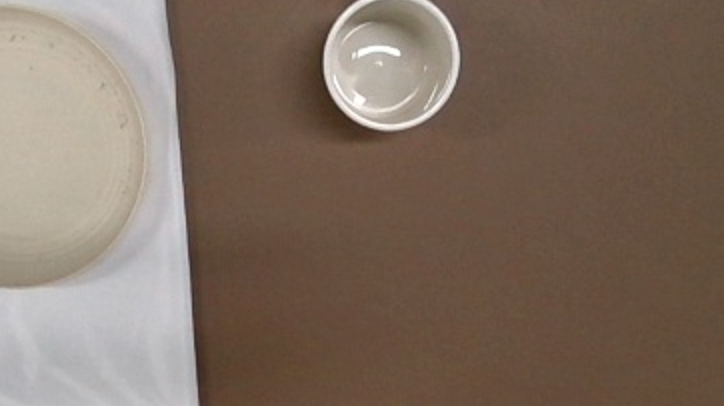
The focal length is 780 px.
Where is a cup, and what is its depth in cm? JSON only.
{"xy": [391, 57], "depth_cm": 61.8}
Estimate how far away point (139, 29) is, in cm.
61.6
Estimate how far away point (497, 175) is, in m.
0.635
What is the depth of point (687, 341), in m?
0.654
